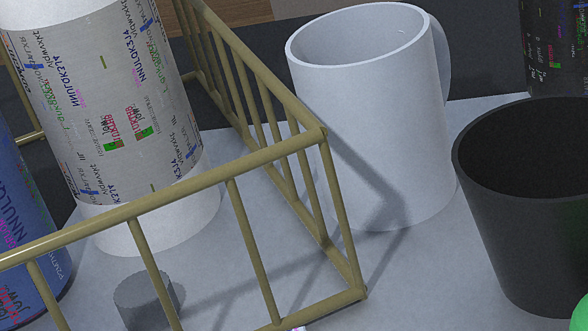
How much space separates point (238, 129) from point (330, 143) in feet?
0.53

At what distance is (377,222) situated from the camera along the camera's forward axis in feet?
1.58

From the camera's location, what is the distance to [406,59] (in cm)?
43.5

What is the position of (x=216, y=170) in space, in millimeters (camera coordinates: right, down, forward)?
(-34, 2, 377)

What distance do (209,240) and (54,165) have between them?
0.20 metres

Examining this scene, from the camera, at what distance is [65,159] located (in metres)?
0.50

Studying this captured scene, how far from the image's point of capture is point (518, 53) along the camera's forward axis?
2.066 ft

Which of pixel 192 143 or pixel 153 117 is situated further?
pixel 192 143

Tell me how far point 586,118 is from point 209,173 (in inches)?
7.25

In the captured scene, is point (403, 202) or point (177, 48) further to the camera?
point (177, 48)

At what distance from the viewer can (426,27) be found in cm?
44.7

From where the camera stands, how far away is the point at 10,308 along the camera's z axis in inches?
18.83

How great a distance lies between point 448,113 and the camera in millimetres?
579

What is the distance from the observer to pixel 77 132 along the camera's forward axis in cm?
47.7

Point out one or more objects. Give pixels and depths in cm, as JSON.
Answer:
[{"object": "cap", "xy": [143, 302], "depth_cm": 45.0}, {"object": "mug", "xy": [378, 110], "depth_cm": 44.3}]

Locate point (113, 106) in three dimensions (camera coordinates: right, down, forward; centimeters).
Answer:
(-10.0, -3.3, 47.0)

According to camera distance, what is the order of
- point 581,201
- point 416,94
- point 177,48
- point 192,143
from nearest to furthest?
point 581,201
point 416,94
point 192,143
point 177,48

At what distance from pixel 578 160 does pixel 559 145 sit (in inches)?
0.47
